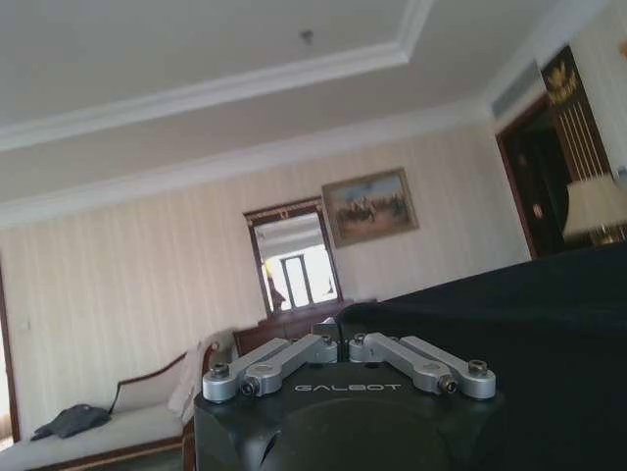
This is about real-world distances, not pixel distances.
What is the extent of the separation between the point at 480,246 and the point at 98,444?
11.142 feet

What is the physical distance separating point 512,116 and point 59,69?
11.023ft

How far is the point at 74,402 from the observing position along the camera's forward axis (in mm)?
3312

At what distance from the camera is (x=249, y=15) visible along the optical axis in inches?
83.29

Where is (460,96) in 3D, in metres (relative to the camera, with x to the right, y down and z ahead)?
(1.355, -1.326, 3.562)

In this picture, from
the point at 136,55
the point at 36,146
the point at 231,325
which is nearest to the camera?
the point at 136,55

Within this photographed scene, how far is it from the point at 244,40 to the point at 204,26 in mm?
270

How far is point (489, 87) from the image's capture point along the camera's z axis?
3.469 meters

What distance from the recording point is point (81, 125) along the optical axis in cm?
263.5

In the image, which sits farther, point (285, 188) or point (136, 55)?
point (285, 188)

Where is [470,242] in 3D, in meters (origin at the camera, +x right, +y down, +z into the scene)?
(1.430, 0.027, 3.532)

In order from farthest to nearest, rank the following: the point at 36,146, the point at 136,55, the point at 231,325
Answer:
the point at 231,325 > the point at 36,146 > the point at 136,55

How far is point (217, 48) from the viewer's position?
2.319 meters

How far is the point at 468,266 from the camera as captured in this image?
11.490ft

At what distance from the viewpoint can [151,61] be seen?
228.7cm

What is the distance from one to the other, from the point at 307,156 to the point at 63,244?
237.9cm

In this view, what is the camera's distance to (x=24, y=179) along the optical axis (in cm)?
312.9

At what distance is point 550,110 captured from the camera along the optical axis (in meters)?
2.785

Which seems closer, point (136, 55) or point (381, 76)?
point (136, 55)

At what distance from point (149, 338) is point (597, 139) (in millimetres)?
3728

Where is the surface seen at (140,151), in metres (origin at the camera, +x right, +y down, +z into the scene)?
(-1.415, -0.717, 3.129)

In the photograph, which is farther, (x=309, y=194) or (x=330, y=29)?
(x=309, y=194)

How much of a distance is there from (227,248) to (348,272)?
1.116 meters
